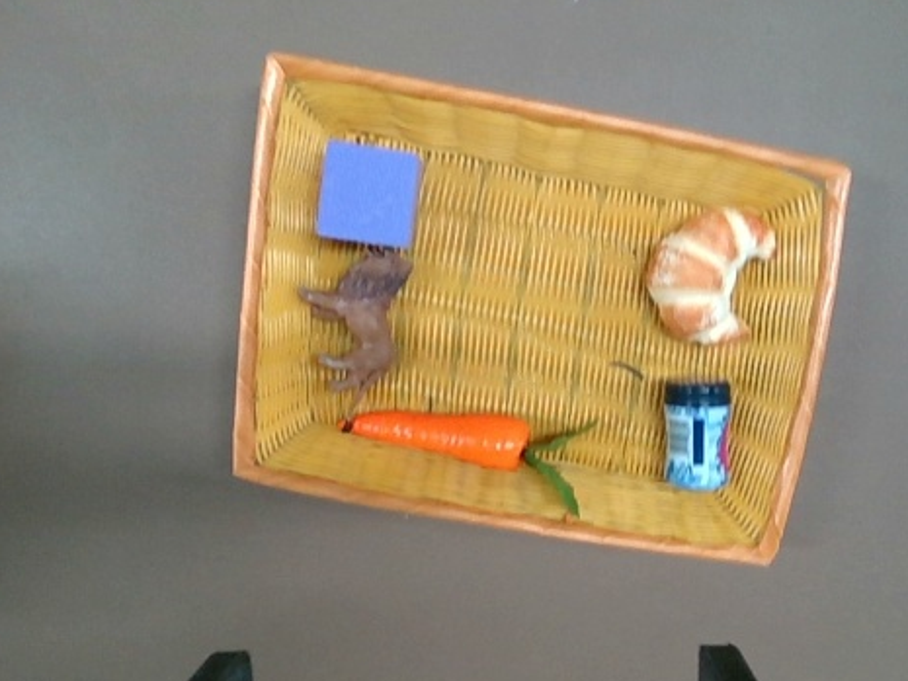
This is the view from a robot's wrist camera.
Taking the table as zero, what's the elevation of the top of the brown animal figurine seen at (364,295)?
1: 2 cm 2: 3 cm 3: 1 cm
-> 2
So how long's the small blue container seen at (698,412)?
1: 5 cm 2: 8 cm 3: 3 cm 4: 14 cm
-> 2
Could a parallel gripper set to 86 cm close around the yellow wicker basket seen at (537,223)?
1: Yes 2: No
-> 1
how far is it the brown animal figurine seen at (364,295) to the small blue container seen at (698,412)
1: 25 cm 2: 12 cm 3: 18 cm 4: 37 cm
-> 1
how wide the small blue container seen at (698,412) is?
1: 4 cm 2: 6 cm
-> 1
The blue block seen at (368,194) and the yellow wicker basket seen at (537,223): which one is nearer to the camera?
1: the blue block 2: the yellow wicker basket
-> 1
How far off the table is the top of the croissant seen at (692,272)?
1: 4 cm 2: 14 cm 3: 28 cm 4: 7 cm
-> 1
